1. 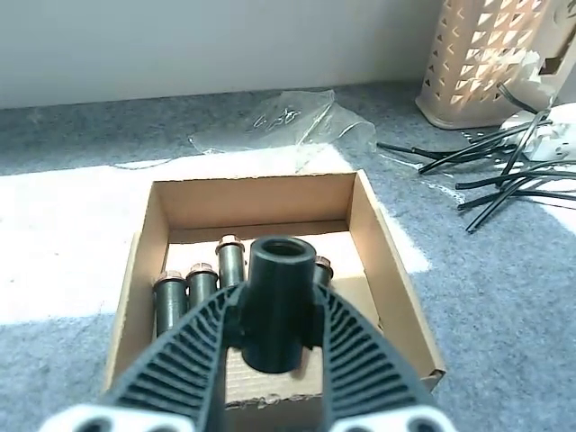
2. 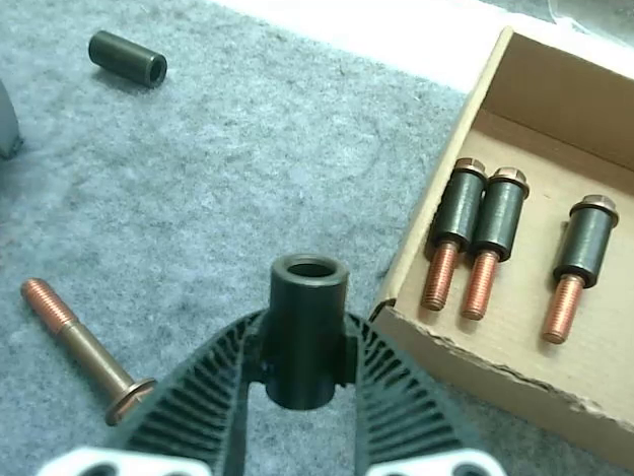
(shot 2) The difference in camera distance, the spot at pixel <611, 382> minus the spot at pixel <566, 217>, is -1.4 inches.
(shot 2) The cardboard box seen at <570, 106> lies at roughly 9.0 inches from the camera.
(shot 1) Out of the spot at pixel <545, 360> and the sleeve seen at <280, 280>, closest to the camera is the sleeve seen at <280, 280>.
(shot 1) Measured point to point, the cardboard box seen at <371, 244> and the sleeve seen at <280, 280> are 6.8 inches apart.
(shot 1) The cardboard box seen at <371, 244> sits 10.7 inches from the camera.
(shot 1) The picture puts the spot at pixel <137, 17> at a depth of 15.6 inches.
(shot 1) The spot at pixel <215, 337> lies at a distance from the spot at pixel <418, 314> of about 5.4 inches.
